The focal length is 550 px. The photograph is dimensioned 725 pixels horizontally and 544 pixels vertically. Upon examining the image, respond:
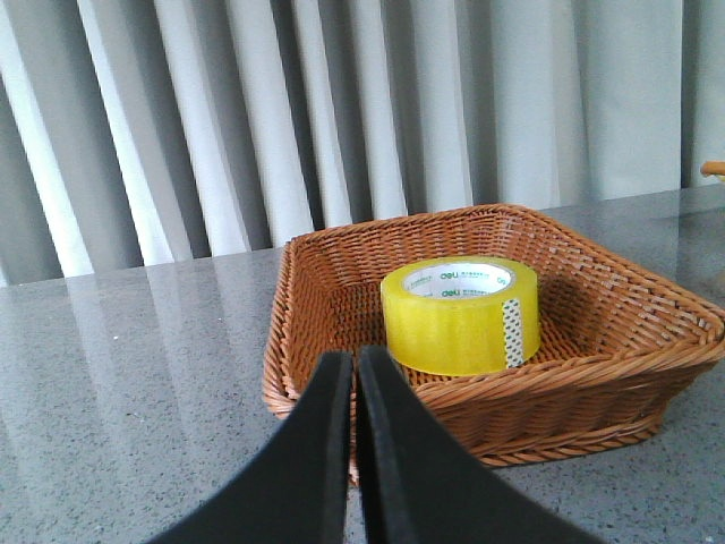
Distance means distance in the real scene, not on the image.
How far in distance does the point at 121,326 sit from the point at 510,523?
22.25 inches

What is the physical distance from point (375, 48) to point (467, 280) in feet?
1.279

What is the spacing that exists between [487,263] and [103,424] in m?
0.298

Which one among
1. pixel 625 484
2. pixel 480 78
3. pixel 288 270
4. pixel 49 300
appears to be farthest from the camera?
pixel 480 78

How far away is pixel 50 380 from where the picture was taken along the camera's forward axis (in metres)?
0.465

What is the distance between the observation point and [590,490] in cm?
26.9

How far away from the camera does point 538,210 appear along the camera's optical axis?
0.789 meters

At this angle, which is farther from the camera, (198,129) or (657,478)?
(198,129)

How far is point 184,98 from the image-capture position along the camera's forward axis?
71.2 centimetres

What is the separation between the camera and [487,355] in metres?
0.354

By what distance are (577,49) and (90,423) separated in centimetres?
69.9

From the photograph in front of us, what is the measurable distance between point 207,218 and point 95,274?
0.168 meters

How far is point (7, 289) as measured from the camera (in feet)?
2.467

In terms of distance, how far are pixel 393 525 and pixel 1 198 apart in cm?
84.4

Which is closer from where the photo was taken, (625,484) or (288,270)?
(625,484)

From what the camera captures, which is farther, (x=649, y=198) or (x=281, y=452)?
(x=649, y=198)

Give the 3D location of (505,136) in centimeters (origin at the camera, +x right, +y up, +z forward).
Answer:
(19.6, 15.1, 76.6)

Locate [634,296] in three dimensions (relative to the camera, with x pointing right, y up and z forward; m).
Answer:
(0.170, -0.031, 0.349)

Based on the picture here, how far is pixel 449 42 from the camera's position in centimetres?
70.0

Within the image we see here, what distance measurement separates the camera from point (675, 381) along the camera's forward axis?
10.48 inches

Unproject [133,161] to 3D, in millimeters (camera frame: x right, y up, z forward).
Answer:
(-298, 111, 724)

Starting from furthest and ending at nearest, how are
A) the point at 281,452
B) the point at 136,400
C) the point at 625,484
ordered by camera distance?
the point at 136,400 → the point at 625,484 → the point at 281,452

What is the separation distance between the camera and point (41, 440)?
1.236ft
